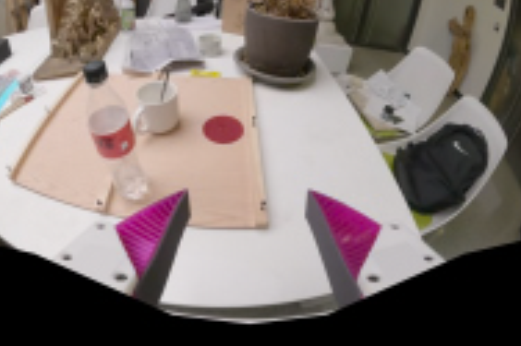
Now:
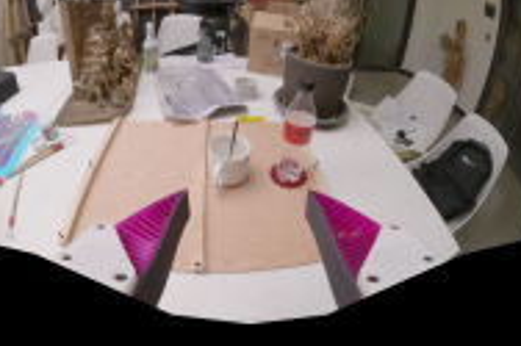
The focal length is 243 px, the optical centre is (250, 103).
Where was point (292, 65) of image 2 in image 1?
[250, 18]
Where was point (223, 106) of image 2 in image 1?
[178, 59]
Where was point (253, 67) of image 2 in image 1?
[228, 28]
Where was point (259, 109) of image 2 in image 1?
[217, 65]
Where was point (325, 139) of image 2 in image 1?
[282, 98]
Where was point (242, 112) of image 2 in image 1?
[199, 66]
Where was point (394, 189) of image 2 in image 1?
[350, 161]
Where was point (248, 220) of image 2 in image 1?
[163, 168]
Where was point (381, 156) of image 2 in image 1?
[343, 123]
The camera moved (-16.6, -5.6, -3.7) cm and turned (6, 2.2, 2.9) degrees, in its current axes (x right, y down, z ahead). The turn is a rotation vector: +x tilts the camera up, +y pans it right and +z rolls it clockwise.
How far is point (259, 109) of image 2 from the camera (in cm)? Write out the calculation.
Same point in image 1: (217, 65)
Lens distortion: small
With the camera's turn undone = (217, 65) rotated by (-6, -2.2, -2.9) degrees = (207, 93)
Shift in x = 207 - 259 = -52 px
Pixels from centre = 207 - 250 = -43 px
Depth = (focal length * move right - pixels from centre * move ahead) / shift = (243 * (-16.6) - (-43) * (-3.7)) / (-52) = (-4033.8 - 159.1) / (-52) = -4192.9 / (-52) = 80.6 cm
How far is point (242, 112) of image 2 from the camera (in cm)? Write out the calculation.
Same point in image 1: (199, 66)
Lens distortion: small
With the camera's turn undone = (199, 66) rotated by (-6, -2.2, -2.9) degrees = (189, 94)
Shift in x = 189 - 242 = -53 px
Pixels from centre = 189 - 250 = -61 px
Depth = (focal length * move right - pixels from centre * move ahead) / shift = (243 * (-16.6) - (-61) * (-3.7)) / (-53) = (-4033.8 - 225.7) / (-53) = -4259.5 / (-53) = 80.4 cm
